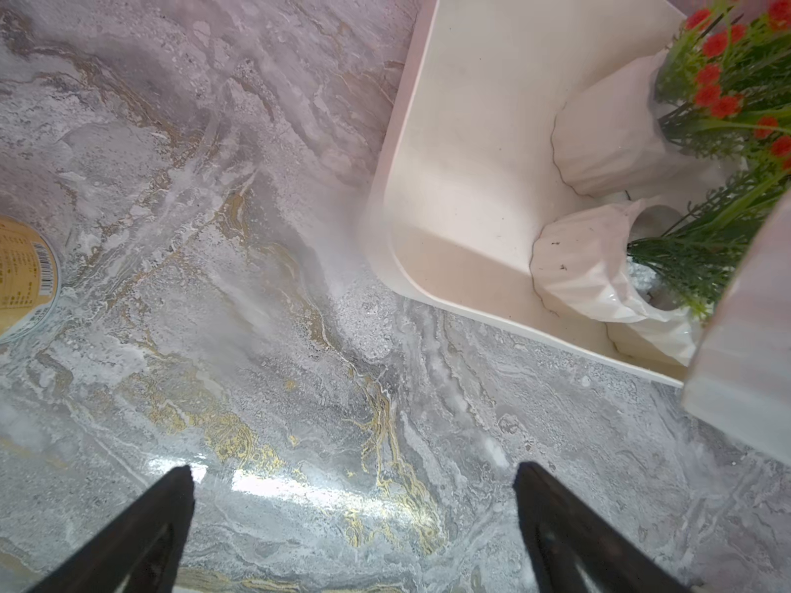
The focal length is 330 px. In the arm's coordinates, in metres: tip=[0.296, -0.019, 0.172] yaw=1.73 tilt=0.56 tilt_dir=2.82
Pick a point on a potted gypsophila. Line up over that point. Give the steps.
Potted gypsophila: pixel (740, 77)
Going straight down, the gripper lands at: (296, 369)
Offset right in the image ≈ 0.217 m
Offset up in the image ≈ 0.158 m
Image right, in the arm's axes = (cos(yaw), sin(yaw)) = (cos(1.73), sin(1.73)) = (-0.159, 0.987)
Image up, in the arm's axes = (-sin(yaw), cos(yaw)) = (-0.987, -0.159)
Move = offset right · image right + offset up · image up = 0.217 · (-0.159, 0.987) + 0.158 · (-0.987, -0.159) = (-0.190, 0.189) m
Target = tip + move = (0.296, -0.019) + (-0.190, 0.189) = (0.106, 0.170) m
Distance to move = √((-0.190)² + 0.189²) = 0.268 m
Already lined up (within 0.02 m)? 0.268 ≥ 0.02, so no
